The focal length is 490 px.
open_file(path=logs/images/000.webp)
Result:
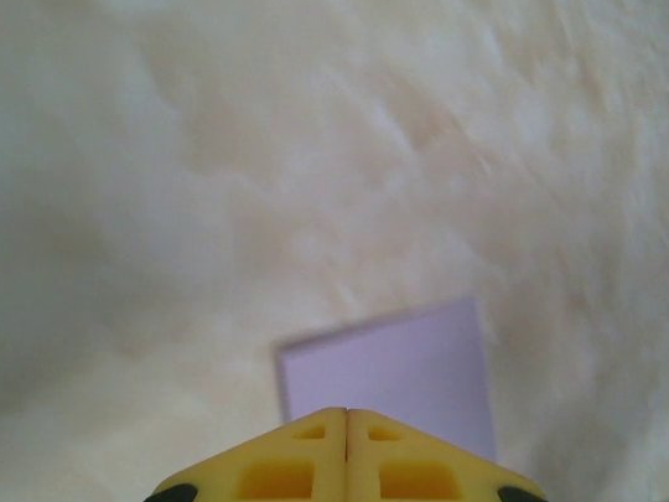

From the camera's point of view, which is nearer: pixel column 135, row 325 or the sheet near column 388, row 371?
Pixel column 135, row 325
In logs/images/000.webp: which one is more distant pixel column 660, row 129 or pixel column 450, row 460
Pixel column 660, row 129
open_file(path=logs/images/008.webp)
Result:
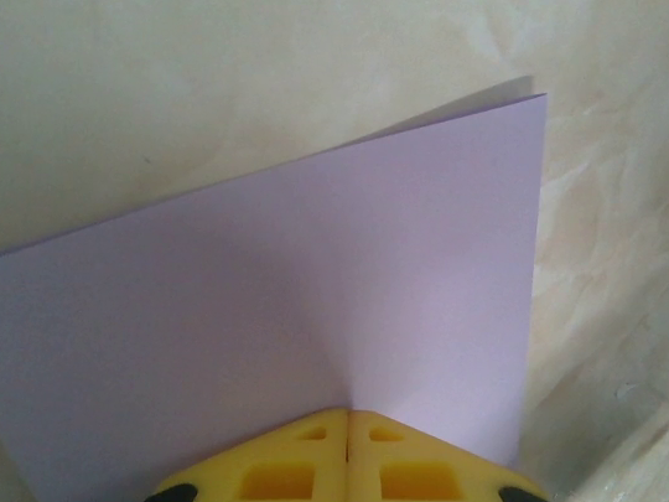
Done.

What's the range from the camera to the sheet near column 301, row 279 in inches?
3.0 inches
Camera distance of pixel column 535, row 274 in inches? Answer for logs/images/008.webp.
4.5 inches
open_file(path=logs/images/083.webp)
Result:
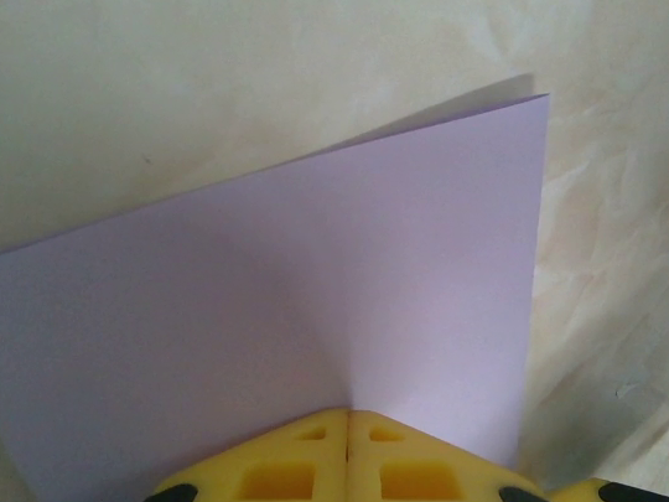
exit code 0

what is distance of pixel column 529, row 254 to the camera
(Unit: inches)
4.3 inches
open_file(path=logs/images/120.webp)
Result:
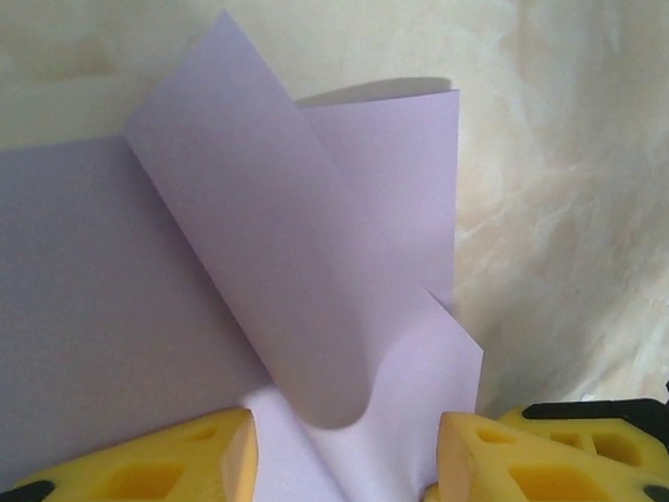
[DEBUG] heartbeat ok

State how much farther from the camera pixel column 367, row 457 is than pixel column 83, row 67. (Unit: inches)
2.0 inches
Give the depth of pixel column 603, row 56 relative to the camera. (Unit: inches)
5.8 inches
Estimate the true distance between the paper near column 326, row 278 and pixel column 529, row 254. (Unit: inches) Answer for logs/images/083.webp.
2.1 inches
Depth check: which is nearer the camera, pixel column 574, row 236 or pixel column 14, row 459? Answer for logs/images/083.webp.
Pixel column 14, row 459
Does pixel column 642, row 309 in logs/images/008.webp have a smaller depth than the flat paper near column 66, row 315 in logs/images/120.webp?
No
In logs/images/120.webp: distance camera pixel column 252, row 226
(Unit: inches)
3.3 inches
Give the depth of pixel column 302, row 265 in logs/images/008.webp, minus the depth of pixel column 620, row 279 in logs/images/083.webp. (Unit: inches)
-2.5 inches
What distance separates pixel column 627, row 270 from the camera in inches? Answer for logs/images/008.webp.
5.5 inches
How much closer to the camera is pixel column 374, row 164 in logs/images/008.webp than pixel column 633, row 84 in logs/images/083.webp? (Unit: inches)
1.3 inches
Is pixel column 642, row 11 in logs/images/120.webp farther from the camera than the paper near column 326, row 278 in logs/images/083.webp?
Yes
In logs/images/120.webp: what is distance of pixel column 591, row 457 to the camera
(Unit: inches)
2.8 inches
